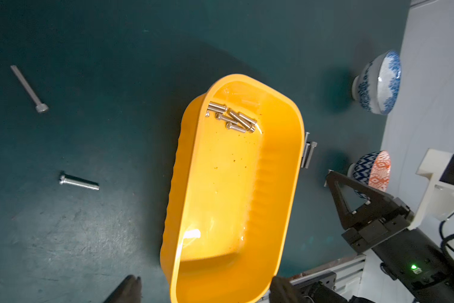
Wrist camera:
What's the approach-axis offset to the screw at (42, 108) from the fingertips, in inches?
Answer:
4.2 inches
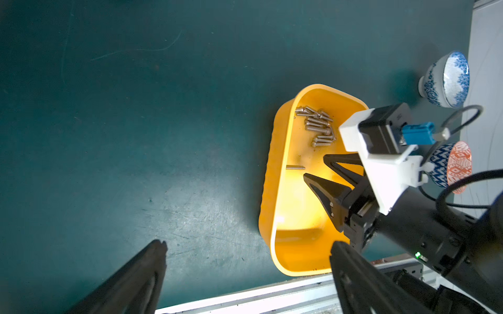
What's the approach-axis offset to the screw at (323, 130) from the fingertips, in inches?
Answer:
9.0 inches
